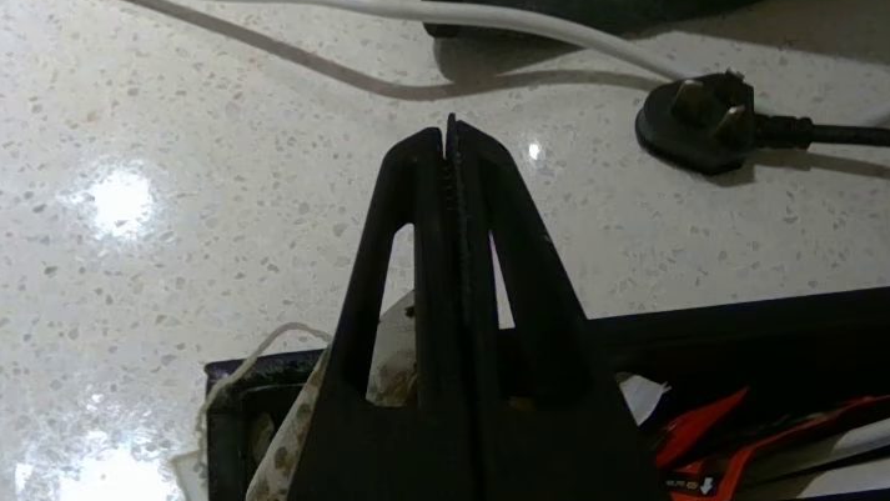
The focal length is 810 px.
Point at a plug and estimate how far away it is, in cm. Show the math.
Location: (695, 116)
Edge pixels: (638, 138), (756, 116)
Apparent span = √((756 − 638)² + (138 − 116)²) = 120 px
True span ≈ 4.0 cm
Distance = focal length × true span / apparent span = 810 × 4.0 / 120 = 27.0 cm
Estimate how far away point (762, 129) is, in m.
0.289
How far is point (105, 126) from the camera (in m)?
0.295
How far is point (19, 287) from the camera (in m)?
0.259
